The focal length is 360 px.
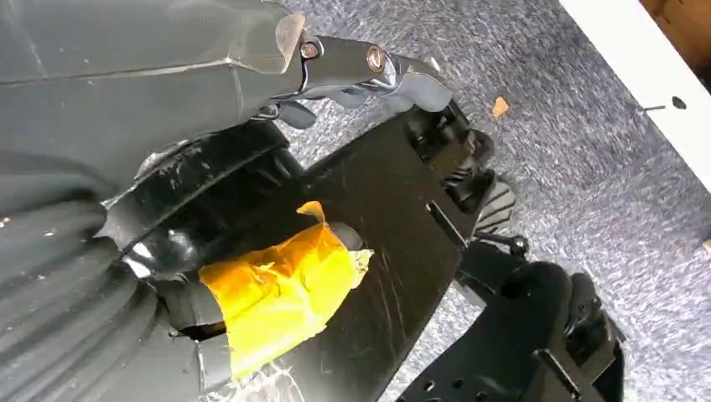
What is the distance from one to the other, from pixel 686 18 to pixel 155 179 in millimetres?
622

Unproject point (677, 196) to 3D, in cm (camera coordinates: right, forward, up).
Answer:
(47.5, 54.3, 1.5)

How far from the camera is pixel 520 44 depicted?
0.526m

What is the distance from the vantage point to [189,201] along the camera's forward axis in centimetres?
13.4

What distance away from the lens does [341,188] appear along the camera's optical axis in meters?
0.165

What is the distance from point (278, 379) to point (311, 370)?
0.041 feet

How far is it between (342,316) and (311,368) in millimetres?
23

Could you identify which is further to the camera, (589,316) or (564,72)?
(564,72)

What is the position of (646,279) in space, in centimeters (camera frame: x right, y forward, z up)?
(47.3, 60.0, -12.3)

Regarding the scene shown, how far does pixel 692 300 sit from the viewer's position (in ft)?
1.943

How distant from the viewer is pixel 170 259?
5.28 inches

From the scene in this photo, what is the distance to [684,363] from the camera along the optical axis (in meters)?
0.636

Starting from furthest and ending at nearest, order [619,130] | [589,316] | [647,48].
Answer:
1. [619,130]
2. [647,48]
3. [589,316]

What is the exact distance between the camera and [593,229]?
0.592m

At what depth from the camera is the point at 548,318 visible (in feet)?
0.797

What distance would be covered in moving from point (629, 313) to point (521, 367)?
0.558 meters

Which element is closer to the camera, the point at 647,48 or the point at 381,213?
the point at 381,213

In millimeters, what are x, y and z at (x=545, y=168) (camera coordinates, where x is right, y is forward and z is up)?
(291, 577, 61)

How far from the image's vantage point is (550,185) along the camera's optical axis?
1.914 feet

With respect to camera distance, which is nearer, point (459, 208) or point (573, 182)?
point (459, 208)

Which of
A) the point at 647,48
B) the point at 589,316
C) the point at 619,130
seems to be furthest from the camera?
the point at 619,130

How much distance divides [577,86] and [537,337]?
17.29 inches

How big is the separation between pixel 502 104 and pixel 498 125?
0.106ft
